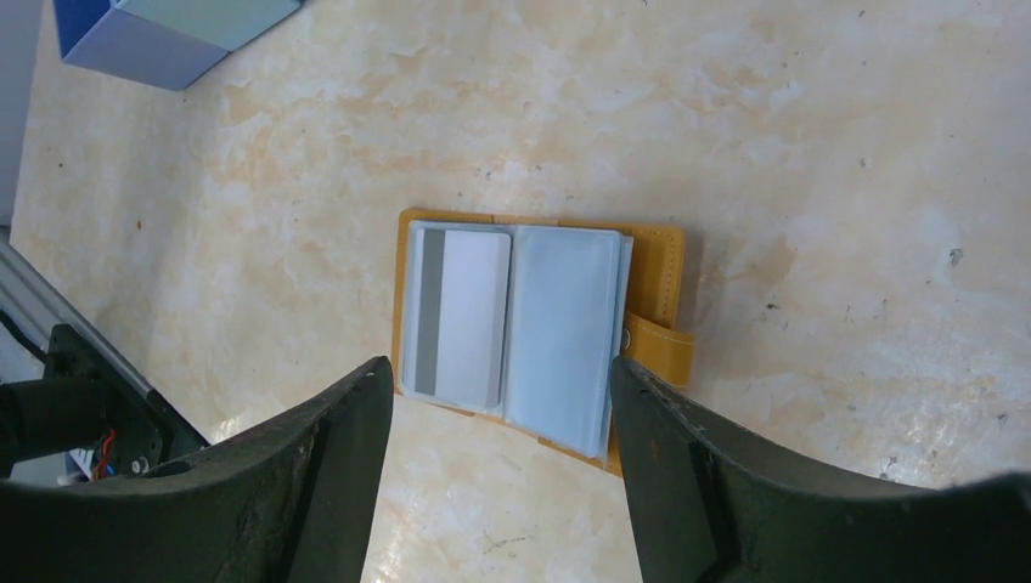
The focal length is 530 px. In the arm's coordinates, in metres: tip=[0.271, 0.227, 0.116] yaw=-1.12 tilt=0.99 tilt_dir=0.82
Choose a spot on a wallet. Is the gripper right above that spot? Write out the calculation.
Wallet: pixel (585, 252)
Spot straight below the gripper: (592, 349)
Error right in the image ≈ -0.003 m
Error up in the image ≈ 0.039 m
Image right, in the arm's axes = (cos(yaw), sin(yaw)) = (cos(-1.12), sin(-1.12)) = (0.436, -0.900)
Image up, in the arm's axes = (-sin(yaw), cos(yaw)) = (0.900, 0.436)
Move = error right · image right + error up · image up = -0.003 · (0.436, -0.900) + 0.039 · (0.900, 0.436) = (0.034, 0.020) m
Goal = tip + move = (0.271, 0.227) + (0.034, 0.020) = (0.305, 0.247) m
Distance to move = √(0.034² + 0.020²) = 0.039 m
Lined up (within 0.02 m)? 0.039 ≥ 0.02, so no
